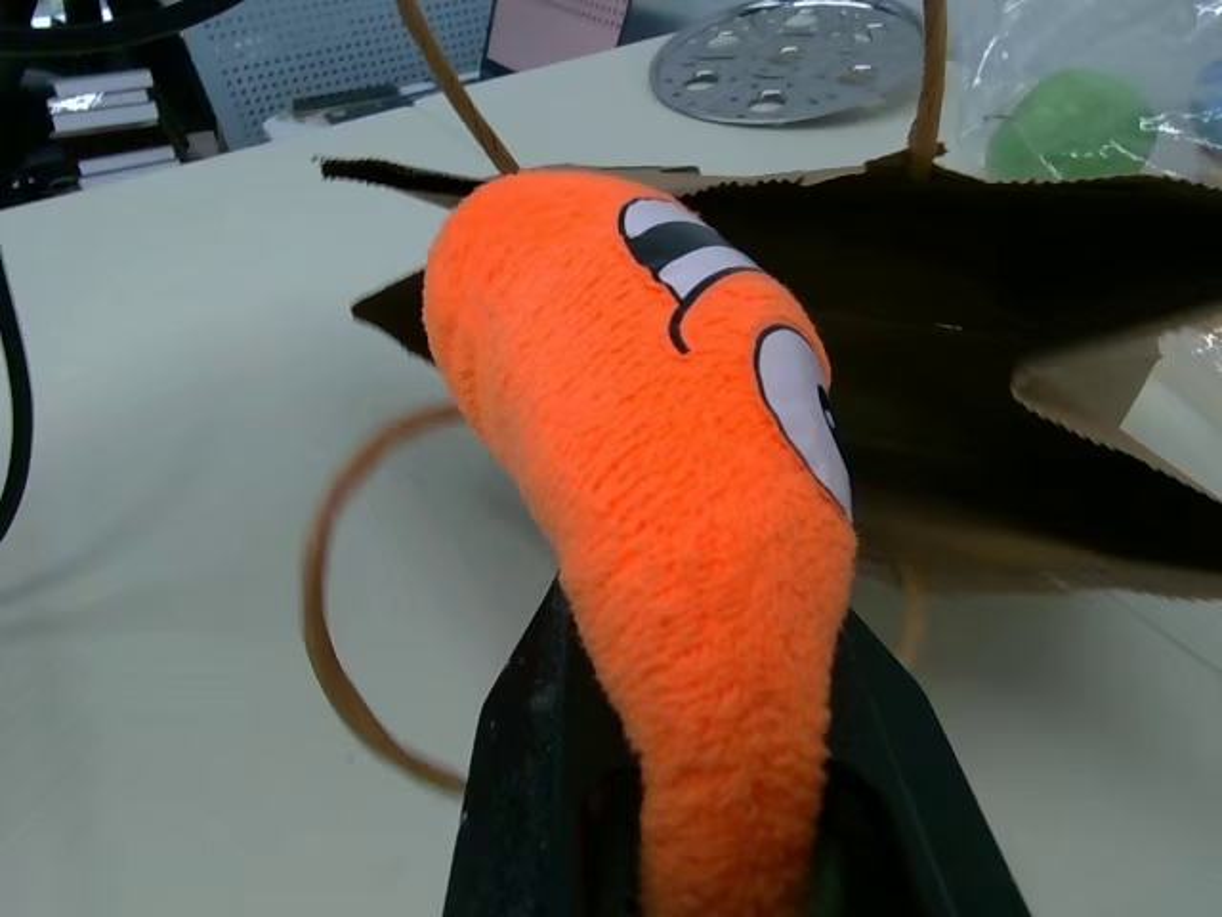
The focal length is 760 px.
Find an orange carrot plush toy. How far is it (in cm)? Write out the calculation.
Location: (642, 377)
Endpoints: (562, 579), (845, 470)
Span in the image = √((845 − 562)² + (579 − 470)²) = 303 px
Physical span ≈ 2.7 cm
Depth = focal length × physical span ÷ span in the image = 760 × 2.7 ÷ 303 = 6.8 cm
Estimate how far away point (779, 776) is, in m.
0.056
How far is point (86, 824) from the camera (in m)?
0.201
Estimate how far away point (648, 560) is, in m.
0.061
